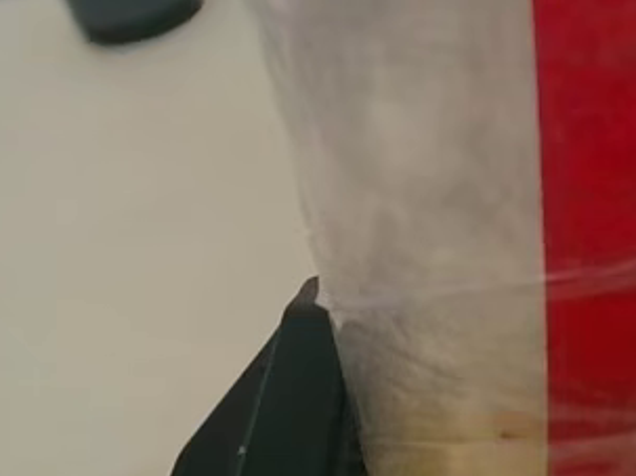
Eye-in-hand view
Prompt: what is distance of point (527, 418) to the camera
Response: 0.060 meters

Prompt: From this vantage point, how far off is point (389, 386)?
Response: 0.067 meters

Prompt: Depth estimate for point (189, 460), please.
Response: 0.066 meters

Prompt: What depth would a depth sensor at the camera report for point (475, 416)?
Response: 0.062 meters

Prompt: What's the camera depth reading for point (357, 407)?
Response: 0.070 meters

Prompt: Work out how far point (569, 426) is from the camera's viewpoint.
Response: 0.059 meters

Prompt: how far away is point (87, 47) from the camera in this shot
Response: 0.448 meters

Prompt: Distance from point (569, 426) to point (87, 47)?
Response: 0.427 meters

